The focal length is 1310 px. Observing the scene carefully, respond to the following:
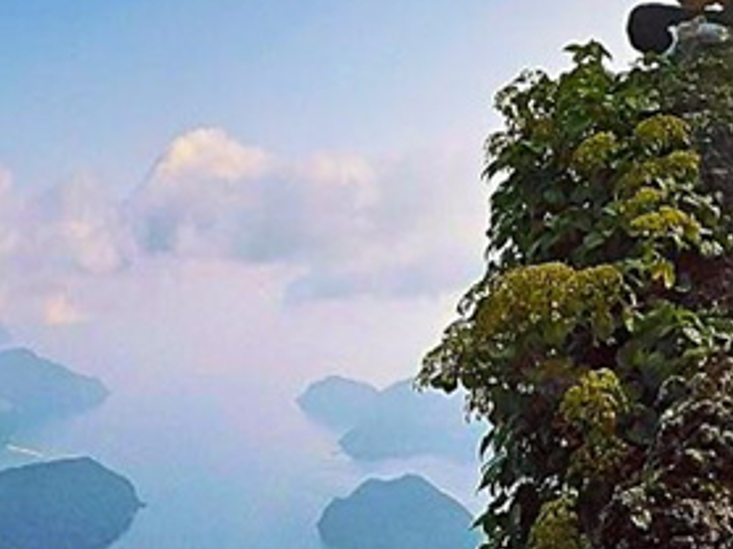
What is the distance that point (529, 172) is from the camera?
4.14 m

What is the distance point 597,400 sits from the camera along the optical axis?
2.78m

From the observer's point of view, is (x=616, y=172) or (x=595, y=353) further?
(x=616, y=172)

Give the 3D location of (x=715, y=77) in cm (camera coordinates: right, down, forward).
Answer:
(130, -73, 479)

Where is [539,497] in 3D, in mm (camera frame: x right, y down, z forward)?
(398, 508, 3018)

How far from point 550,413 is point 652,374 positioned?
26 cm

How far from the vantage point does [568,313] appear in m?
3.08

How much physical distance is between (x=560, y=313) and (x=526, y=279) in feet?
0.37

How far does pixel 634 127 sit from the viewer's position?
4.15 metres

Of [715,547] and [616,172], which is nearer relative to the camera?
[715,547]

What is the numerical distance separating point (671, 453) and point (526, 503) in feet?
2.01

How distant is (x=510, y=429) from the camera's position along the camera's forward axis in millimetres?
3147

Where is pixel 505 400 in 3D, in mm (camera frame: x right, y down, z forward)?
(336, 301, 3162)

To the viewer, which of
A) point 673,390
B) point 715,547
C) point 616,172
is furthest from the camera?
point 616,172

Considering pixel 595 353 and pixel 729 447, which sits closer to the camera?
pixel 729 447

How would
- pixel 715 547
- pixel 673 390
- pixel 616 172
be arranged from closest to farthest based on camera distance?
pixel 715 547, pixel 673 390, pixel 616 172

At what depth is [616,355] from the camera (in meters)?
3.13

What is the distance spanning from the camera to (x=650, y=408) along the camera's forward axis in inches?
113

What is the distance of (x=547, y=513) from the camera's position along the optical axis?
265 centimetres

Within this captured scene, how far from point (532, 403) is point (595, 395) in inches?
13.4

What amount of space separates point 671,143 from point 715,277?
2.10 feet

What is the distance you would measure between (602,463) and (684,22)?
3.70 meters

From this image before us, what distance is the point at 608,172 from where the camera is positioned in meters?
3.85
